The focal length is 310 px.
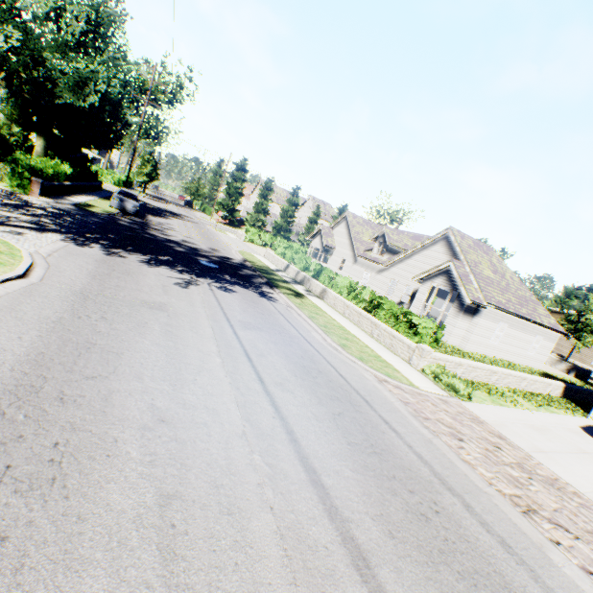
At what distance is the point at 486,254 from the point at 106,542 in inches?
1096

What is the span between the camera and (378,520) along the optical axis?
418cm

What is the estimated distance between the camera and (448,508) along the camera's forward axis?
16.2 ft

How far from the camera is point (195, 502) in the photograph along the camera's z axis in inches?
136

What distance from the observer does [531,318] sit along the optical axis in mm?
22217

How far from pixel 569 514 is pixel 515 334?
19.7 metres

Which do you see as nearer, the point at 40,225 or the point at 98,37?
the point at 40,225

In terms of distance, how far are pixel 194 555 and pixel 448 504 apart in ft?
13.5

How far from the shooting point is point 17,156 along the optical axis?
15958 millimetres

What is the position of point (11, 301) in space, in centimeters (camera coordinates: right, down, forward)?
(-555, 10, 594)

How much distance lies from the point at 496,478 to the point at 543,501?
33.9 inches

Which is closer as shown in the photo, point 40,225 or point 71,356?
point 71,356

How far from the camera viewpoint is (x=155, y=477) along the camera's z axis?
356 centimetres

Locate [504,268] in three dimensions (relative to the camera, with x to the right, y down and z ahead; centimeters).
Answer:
(1681, -229, 2499)

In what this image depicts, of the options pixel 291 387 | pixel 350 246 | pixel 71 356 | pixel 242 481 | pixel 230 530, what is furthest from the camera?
pixel 350 246

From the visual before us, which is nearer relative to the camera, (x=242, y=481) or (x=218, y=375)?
(x=242, y=481)

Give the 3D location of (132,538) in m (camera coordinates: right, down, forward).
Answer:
(-1.54, 2.28, 2.88)

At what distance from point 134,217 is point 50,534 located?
24674 millimetres

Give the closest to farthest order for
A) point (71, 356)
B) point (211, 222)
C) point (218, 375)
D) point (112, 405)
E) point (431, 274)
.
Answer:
1. point (112, 405)
2. point (71, 356)
3. point (218, 375)
4. point (431, 274)
5. point (211, 222)

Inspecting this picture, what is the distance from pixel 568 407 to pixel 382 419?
14.2 metres

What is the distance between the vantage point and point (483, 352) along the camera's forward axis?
71.0ft

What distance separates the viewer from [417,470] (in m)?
5.60

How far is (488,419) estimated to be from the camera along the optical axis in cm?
953
